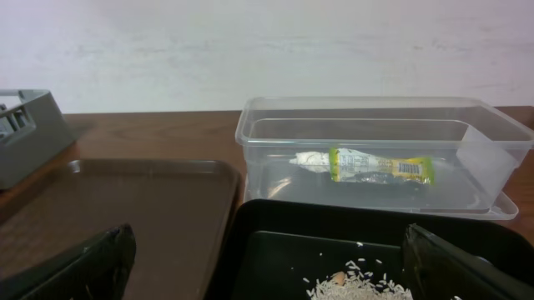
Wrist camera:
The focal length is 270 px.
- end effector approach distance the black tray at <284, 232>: 0.168 meters
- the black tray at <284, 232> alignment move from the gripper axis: Right: 0.022 meters and down: 0.143 meters
